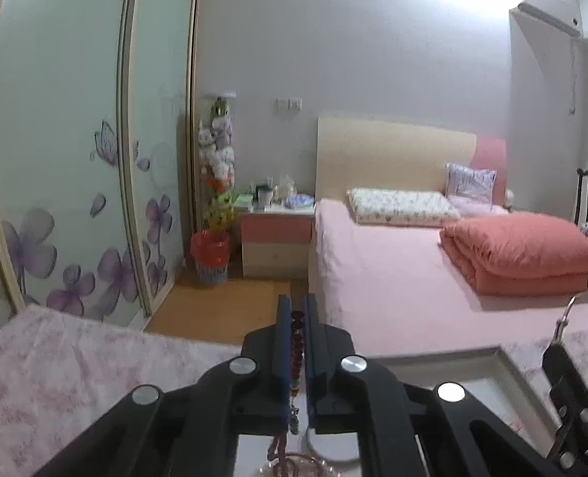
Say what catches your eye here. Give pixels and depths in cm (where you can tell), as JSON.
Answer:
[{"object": "white tray", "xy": [510, 367], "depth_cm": 28.4}, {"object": "dark bead strand", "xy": [296, 357]}]

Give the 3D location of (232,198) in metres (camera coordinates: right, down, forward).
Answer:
(-0.395, -0.255, 1.998)

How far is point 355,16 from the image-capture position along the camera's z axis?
1.71 meters

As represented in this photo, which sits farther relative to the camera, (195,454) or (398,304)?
(398,304)

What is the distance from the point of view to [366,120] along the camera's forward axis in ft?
6.37

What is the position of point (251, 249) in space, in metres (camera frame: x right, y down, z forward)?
(-0.264, 0.068, 1.937)

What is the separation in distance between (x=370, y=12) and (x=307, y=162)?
3.871 ft

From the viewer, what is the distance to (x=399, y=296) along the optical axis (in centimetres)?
105.3

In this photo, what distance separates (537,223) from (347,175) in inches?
48.84

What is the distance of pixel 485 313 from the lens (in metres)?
0.93

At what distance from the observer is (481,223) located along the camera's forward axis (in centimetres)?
117.4

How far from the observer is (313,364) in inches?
3.24

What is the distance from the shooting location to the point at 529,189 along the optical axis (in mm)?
2040

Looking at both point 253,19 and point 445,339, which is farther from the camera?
point 253,19

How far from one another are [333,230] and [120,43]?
4.579 feet

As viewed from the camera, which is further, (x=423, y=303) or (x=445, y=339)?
(x=423, y=303)

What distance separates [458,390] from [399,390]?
1.6cm

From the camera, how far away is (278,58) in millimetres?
1838
